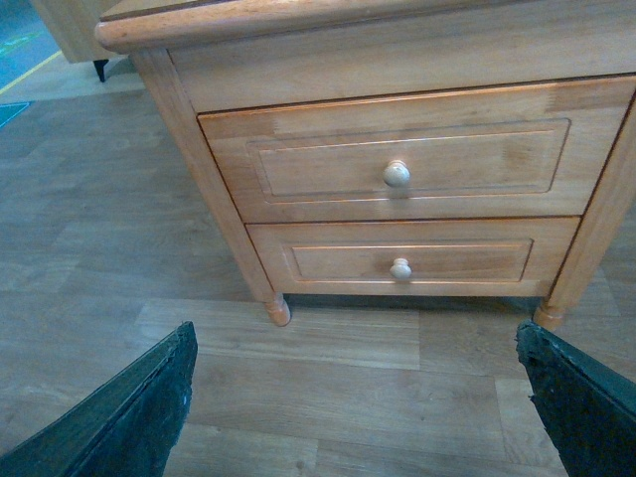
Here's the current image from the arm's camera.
Input: In the camera's view, which direction should the gripper travel to get farther from the round pale knob @ 396,174, left or right?
Output: left
Input: Would a sideways shift to the camera's right take the gripper away from or toward the round pale knob @ 396,174?
Output: toward
